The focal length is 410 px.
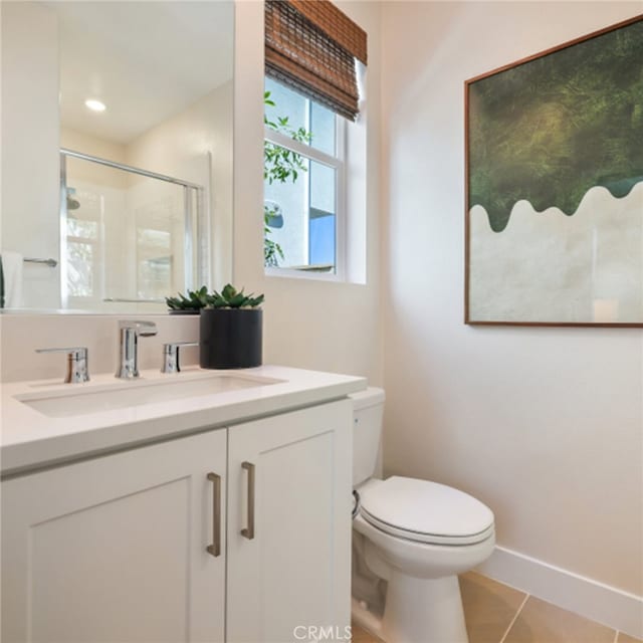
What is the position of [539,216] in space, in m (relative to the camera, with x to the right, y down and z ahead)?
(0.81, -0.39, 1.52)

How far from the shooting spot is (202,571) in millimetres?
688

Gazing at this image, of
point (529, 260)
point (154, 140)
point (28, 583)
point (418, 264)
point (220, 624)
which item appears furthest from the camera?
point (418, 264)

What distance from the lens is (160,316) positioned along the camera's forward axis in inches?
46.6

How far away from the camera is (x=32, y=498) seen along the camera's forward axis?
1.69ft

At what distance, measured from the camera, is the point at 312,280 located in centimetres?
164

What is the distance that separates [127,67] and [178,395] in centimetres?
96

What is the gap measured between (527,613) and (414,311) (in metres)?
1.21

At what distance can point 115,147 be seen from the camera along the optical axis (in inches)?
44.9

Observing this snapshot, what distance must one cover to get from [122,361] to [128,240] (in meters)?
0.36

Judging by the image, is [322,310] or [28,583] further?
[322,310]

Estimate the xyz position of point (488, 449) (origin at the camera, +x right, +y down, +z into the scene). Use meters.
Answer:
(0.69, 0.53, 1.67)

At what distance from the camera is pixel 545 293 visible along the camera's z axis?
151cm

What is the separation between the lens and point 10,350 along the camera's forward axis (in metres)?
0.92

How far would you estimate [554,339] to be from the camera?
1508 millimetres

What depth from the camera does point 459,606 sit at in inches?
50.4

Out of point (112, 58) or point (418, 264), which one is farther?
point (418, 264)

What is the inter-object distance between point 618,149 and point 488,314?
2.28 ft

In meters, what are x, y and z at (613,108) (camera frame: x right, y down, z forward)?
(0.98, -0.72, 1.36)

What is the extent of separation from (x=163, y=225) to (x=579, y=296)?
4.68 ft

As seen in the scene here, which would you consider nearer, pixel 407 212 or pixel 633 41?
pixel 633 41

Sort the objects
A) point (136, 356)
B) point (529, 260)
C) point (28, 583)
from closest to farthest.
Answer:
point (28, 583) < point (136, 356) < point (529, 260)

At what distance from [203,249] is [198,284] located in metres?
0.12
